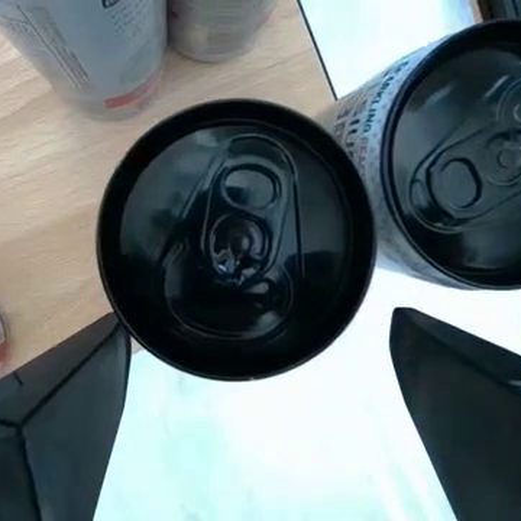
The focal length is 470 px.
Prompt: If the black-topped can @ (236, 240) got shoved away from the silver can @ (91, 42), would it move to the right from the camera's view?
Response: yes

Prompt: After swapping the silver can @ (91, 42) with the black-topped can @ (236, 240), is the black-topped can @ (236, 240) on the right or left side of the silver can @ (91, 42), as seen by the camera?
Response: left

